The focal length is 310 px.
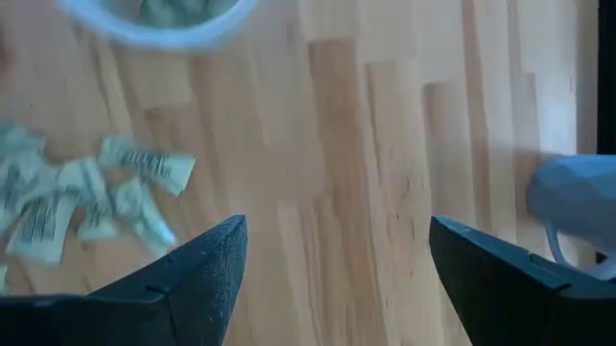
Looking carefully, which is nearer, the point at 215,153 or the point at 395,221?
the point at 215,153

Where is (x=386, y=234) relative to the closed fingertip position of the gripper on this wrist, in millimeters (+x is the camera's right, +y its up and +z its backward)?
(53, -35, -164)

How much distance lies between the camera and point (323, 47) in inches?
9.32

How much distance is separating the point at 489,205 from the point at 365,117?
15.0cm

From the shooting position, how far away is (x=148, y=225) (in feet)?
0.73

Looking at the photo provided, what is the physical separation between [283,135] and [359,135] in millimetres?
62

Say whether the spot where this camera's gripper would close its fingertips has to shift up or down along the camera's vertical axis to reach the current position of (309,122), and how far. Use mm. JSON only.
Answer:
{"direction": "up", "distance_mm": 59}

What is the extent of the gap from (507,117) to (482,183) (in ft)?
0.21

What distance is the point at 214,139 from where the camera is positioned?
0.753ft

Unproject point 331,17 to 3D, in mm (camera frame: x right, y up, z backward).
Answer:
(14, 118, -235)

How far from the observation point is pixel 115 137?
212 mm

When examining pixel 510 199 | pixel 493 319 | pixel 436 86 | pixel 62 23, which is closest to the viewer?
pixel 493 319

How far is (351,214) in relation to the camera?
0.863 ft

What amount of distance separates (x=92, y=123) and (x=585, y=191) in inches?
14.50

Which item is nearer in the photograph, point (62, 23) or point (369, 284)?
point (62, 23)

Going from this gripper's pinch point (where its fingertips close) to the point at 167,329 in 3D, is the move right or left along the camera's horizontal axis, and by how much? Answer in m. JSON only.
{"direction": "left", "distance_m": 0.038}

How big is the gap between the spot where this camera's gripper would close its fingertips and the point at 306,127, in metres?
0.15

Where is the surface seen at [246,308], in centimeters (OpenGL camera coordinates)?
(-5.4, -11.0, -25.4)

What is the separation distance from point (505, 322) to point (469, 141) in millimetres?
235

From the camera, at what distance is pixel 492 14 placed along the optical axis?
263 millimetres

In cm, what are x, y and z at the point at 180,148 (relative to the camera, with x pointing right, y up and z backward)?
(-9.6, 1.9, -22.5)

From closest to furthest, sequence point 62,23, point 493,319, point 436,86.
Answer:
point 493,319, point 62,23, point 436,86

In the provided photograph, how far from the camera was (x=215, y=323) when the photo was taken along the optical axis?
0.08 meters

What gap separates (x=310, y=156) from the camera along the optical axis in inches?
9.74

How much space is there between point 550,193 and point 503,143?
0.06m

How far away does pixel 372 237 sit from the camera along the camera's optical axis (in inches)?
10.65

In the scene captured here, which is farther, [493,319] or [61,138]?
[61,138]
